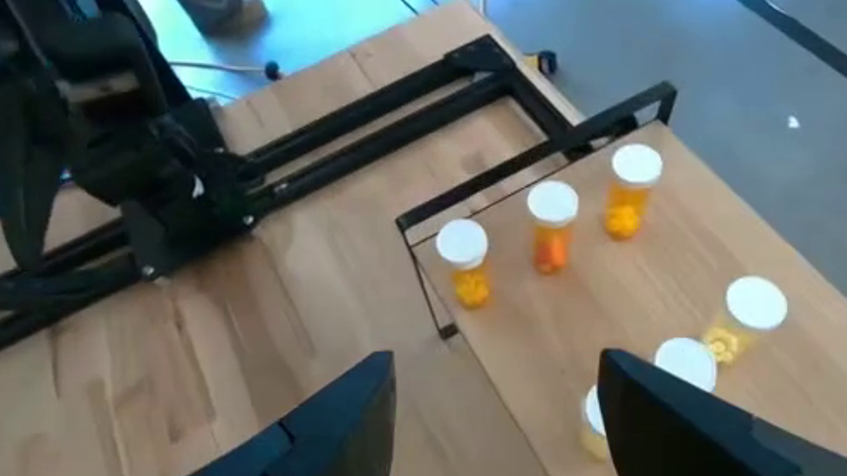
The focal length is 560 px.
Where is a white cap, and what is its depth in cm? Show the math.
Pixel: (755, 296)
Edge pixels: (728, 303), (786, 303)
Size in pixels = 786 − 728 = 58 px
Actual size ≈ 2.6 cm
Depth = focal length × actual size / size in pixels = 560 × 2.6 / 58 = 25.1 cm
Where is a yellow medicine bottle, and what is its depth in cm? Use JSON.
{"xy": [554, 198], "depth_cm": 29.4}
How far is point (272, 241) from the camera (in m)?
0.557
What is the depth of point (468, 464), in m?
0.434
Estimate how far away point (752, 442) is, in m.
0.068
